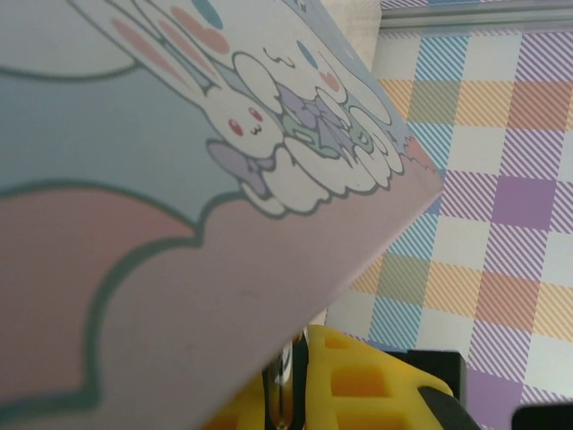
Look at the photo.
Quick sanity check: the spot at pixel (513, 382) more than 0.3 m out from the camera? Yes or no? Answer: Yes
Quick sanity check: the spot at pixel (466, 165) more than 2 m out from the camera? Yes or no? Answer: No
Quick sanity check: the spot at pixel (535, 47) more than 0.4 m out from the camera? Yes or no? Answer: Yes
